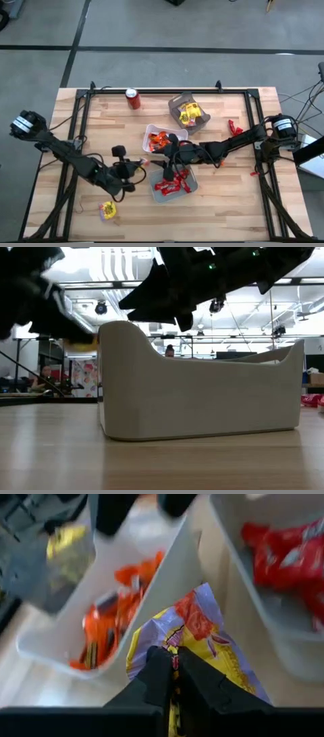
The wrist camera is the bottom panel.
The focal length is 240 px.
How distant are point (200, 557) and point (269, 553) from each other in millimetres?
95

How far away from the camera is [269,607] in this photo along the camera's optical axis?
0.734 ft

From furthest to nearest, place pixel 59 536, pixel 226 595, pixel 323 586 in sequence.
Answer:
pixel 59 536 > pixel 226 595 > pixel 323 586

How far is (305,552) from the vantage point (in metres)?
0.210

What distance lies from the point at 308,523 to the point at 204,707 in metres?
0.274

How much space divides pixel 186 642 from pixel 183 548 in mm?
145

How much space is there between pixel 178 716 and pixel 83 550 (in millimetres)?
298

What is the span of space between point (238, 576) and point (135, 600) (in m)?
0.119

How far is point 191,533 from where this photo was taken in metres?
0.241

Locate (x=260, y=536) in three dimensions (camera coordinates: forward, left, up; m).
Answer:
(0.252, -0.102, 0.082)

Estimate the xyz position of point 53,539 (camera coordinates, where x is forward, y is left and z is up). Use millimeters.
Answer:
(409, 191, 134)

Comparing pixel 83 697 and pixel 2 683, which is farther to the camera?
pixel 2 683

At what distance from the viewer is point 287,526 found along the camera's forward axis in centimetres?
27.0

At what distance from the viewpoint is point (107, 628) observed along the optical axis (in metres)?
0.253

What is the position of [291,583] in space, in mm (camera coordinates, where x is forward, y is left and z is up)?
(202, -107, 27)

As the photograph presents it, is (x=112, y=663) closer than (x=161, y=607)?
Yes

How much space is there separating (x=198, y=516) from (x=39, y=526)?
4.002 metres

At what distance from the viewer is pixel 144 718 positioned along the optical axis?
35mm

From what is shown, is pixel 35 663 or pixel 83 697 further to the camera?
pixel 35 663

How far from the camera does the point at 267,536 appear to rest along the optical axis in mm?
247

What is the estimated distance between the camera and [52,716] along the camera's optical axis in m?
0.034

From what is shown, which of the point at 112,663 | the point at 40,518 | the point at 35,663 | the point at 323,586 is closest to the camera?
the point at 112,663

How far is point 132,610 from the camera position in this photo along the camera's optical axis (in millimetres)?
271
